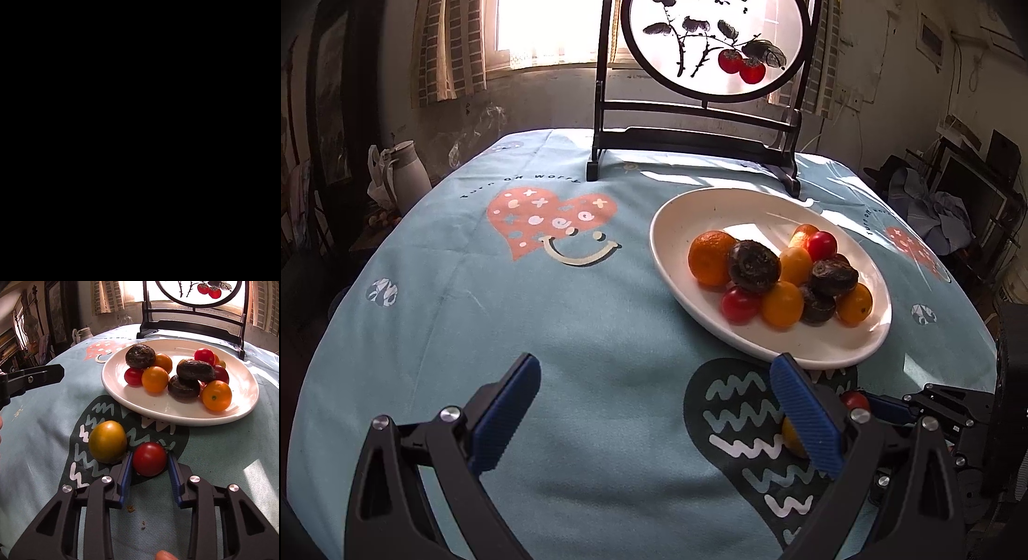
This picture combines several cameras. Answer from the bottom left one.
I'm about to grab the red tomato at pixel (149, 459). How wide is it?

3.0 centimeters

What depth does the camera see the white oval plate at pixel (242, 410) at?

12.1 centimeters

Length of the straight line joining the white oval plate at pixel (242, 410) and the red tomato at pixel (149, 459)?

11.4 centimeters

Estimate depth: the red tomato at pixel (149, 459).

10.5 centimeters

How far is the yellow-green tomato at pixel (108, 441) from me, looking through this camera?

11.0 centimeters

